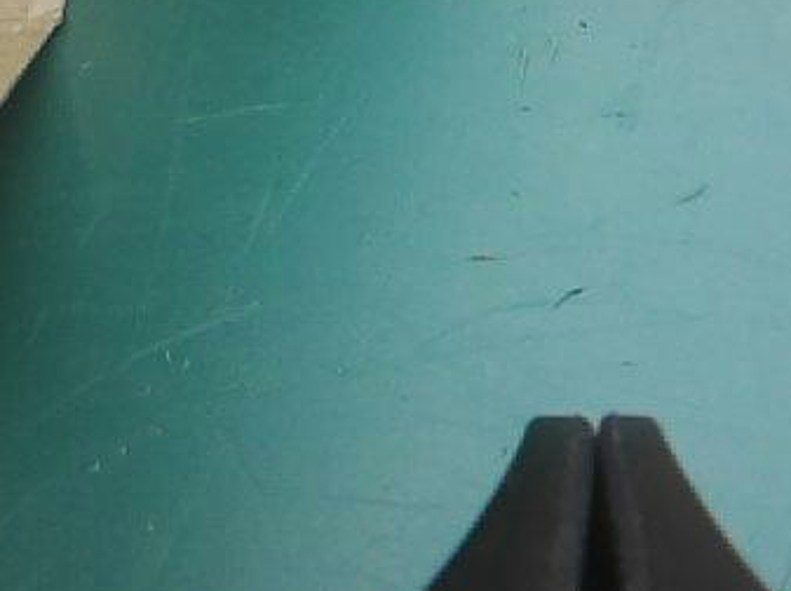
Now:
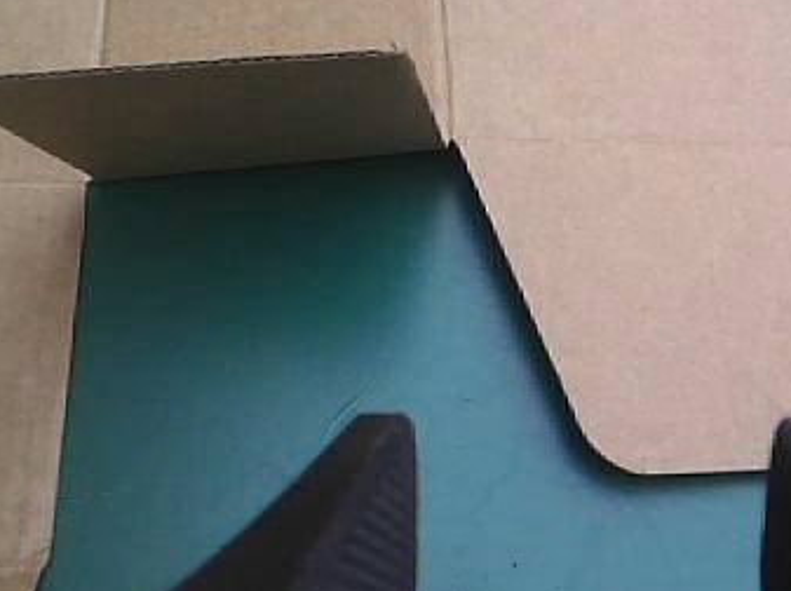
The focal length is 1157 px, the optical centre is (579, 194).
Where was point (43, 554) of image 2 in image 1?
[55, 14]
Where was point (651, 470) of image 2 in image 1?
out of view
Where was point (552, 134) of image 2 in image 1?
out of view
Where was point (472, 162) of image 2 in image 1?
out of view
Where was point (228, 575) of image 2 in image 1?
on the gripper
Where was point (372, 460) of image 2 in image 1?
on the gripper
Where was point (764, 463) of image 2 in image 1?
out of view
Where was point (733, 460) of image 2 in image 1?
out of view
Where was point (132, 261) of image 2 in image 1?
out of view
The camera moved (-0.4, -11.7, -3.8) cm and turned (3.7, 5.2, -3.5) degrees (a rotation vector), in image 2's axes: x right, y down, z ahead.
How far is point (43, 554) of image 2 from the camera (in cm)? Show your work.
In image 1: (55, 14)
Lens distortion: small
Without the rotation = (55, 14) rotated by (-3.7, -5.2, 3.5) degrees = (-61, 47)
Parallax in y = 47 - 554 = -507 px
Pixels from centre = 47 - 194 = -147 px
Depth = (focal length * move down - pixels from centre * move ahead) / parallax = (1157 * (-11.7) - (-147) * (-3.8)) / (-507) = (-13536.9 - 558.6) / (-507) = -14095.5 / (-507) = 27.8 cm
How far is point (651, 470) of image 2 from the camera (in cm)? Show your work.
In image 1: out of view, so can't triangulate
Depth by eye ≈ 30.7 cm
